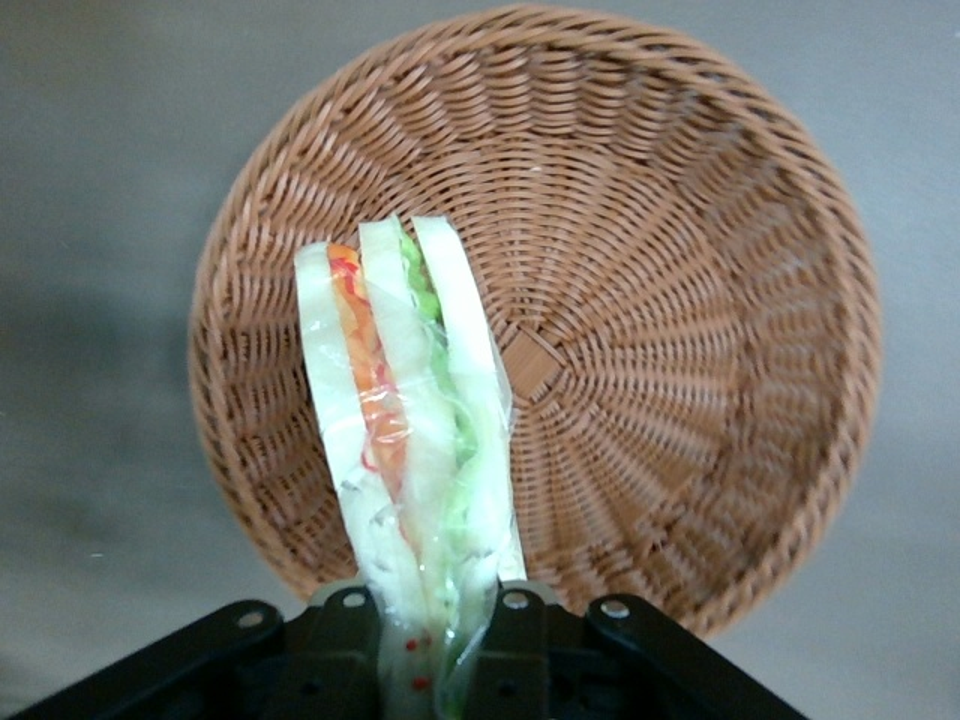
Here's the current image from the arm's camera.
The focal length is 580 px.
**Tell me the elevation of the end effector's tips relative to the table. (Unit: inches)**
5.7

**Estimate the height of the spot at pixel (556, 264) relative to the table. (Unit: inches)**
0.6

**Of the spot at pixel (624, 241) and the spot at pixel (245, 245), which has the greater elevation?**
spot at pixel (245, 245)

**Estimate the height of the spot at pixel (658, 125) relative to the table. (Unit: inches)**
1.4

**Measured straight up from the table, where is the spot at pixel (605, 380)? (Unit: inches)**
0.7

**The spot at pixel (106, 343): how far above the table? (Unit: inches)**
0.0

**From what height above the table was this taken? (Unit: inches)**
11.7

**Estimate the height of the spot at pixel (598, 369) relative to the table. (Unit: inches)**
0.7

